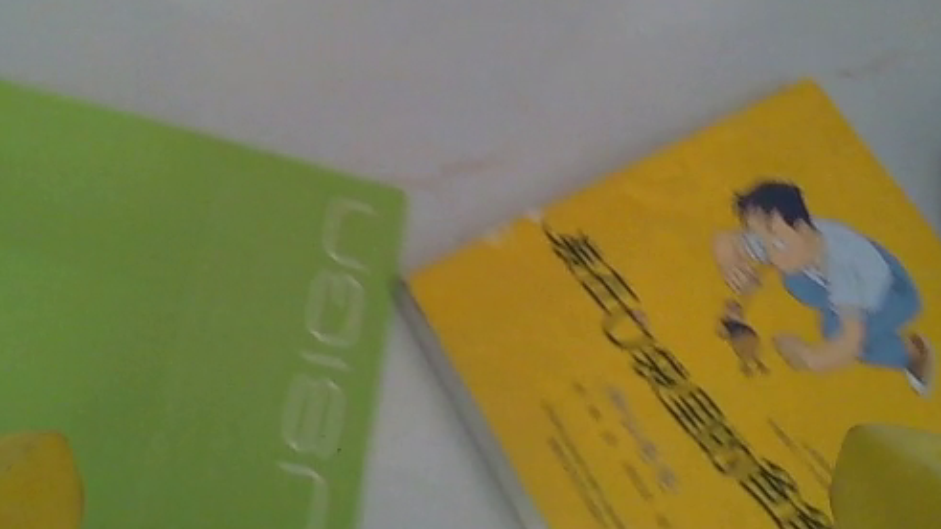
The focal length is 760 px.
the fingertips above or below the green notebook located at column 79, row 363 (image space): below
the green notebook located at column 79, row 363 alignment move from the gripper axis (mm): left: 94 / down: 51
